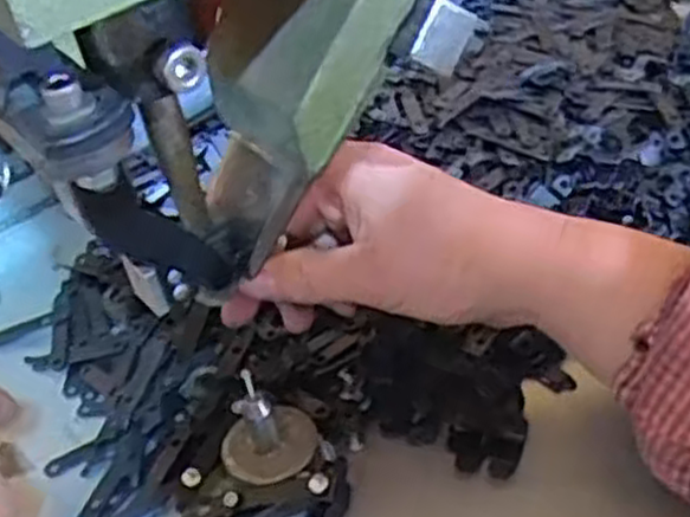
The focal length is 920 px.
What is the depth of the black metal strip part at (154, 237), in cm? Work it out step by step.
Endpoints: (77, 187), (218, 291)
True span ≈ 5.5 cm
Span in pixels = √((218 - 77)² + (291 - 187)²) = 175 px
Distance = focal length × true span / span in pixels = 920 × 5.5 / 175 = 28.9 cm
